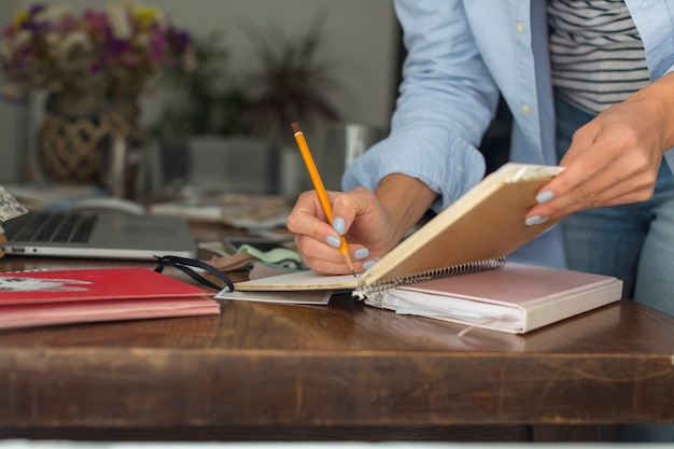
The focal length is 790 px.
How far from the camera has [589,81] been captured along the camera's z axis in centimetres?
115

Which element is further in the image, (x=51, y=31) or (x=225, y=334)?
(x=51, y=31)

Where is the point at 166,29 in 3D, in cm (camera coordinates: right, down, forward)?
(-50, -57, 231)

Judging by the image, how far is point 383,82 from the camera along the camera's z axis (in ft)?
18.8

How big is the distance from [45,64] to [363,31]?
367cm

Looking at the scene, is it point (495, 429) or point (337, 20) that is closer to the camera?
point (495, 429)

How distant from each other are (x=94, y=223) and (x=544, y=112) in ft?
2.29

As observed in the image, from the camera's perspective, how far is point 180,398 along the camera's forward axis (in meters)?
0.52

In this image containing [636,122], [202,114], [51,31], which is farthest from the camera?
[202,114]

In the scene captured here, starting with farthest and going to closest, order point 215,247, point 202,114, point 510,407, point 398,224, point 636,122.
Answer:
point 202,114
point 215,247
point 398,224
point 636,122
point 510,407

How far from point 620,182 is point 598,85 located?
0.47 meters

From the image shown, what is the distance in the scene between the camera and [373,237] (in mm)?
863

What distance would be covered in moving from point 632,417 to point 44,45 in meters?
2.06

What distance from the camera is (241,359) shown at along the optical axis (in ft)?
1.74

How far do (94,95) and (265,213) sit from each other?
1030mm

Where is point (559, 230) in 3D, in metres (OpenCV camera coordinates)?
(0.32, 0.01, 1.14)

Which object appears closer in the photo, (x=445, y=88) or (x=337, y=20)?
(x=445, y=88)

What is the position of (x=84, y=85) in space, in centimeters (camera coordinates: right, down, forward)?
(-73, -40, 230)

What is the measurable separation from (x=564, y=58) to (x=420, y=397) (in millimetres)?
792

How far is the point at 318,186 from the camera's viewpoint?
2.61ft

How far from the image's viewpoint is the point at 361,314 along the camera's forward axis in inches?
27.0

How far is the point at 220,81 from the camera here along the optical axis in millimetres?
5430

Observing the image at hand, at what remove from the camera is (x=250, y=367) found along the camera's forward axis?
1.74 feet
